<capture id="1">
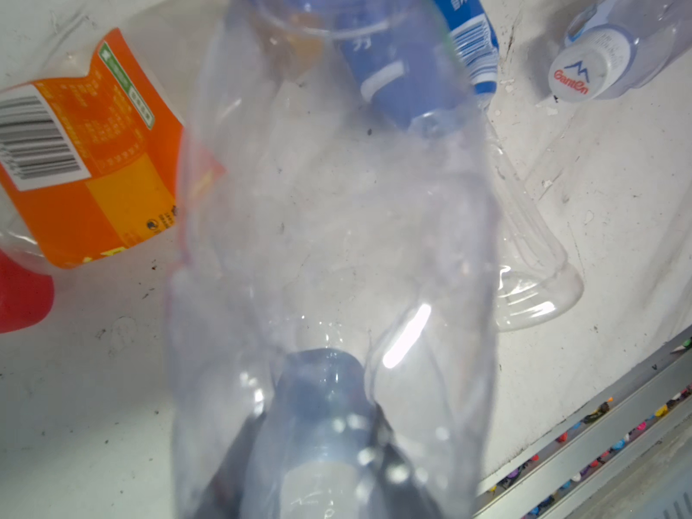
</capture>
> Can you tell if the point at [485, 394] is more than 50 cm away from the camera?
no
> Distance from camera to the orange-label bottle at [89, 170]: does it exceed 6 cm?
yes
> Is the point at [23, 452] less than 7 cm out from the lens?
no
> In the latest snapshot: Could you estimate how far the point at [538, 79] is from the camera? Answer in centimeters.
Roughly 20.9 cm from the viewpoint.
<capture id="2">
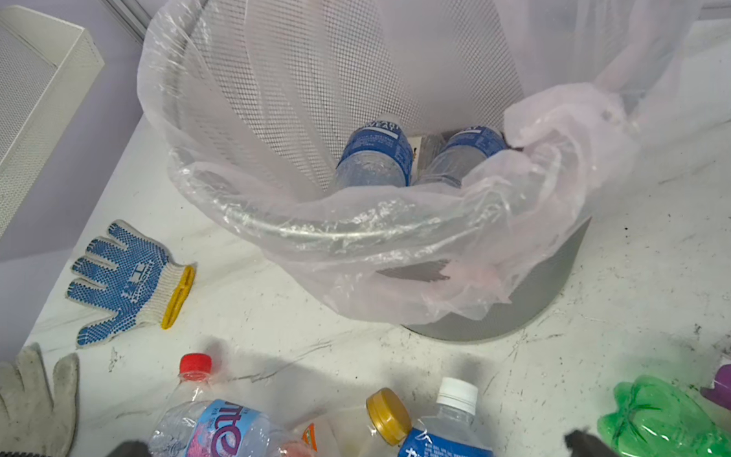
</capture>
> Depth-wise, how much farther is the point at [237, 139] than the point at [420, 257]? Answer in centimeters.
It's 12.7 cm farther away.
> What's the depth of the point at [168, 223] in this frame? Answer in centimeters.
The point at [168, 223] sits about 59.9 cm away.
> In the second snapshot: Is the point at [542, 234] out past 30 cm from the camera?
no
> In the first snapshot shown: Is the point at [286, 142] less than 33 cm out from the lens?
yes
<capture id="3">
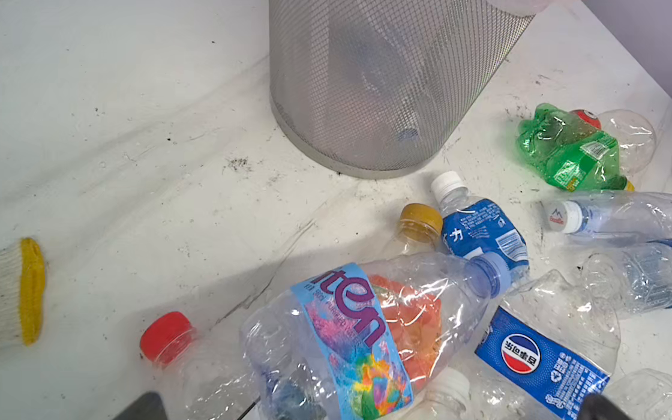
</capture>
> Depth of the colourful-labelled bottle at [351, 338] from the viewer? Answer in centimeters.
About 25.1 cm from the camera.
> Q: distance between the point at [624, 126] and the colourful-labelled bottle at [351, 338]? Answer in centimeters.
Roughly 43.0 cm.
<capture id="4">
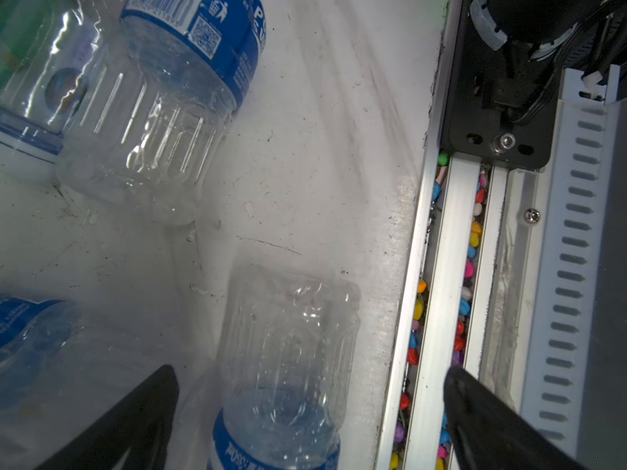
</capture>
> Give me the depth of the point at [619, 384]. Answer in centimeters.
Around 17.5 cm.
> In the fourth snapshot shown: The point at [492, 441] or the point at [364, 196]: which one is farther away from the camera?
The point at [364, 196] is further away.
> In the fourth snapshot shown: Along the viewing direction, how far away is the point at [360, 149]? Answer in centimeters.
Maybe 17.9 cm.
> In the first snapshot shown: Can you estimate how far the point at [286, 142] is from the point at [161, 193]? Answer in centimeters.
~7.0 cm
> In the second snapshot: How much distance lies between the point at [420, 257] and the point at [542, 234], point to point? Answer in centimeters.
Best guess: 4.1 cm.
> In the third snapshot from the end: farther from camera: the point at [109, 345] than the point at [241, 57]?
yes
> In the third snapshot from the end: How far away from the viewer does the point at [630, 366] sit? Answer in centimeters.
Somewhere near 35.9 cm.
